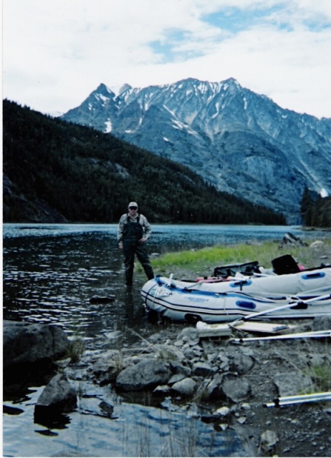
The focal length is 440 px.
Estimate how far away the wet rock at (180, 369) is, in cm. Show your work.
Edges: (169, 366), (191, 371)
True size ≈ 31.2 cm
Apparent size = √((191 − 169)² + (371 − 366)²) = 23 px
Distance from the camera = focal length × true size / apparent size = 440 × 31.2 / 23 = 596.9 cm
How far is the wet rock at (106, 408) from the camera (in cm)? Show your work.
Edges: (98, 404), (112, 413)
True size ≈ 20.9 cm
Apparent size = √((112 − 98)² + (413 − 404)²) = 17 px
Distance from the camera = focal length × true size / apparent size = 440 × 20.9 / 17 = 540.9 cm
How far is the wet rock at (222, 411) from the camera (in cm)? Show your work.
Edges: (213, 414), (229, 407)
True size ≈ 20.5 cm
Apparent size = √((229 − 213)² + (414 − 407)²) = 17 px
Distance from the camera = focal length × true size / apparent size = 440 × 20.5 / 17 = 530.6 cm
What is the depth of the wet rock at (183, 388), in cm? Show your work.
Edges: (171, 387), (196, 387)
True size ≈ 33.6 cm
Apparent size = 196 − 171 = 25 px
Distance from the camera = focal length × true size / apparent size = 440 × 33.6 / 25 = 591.4 cm
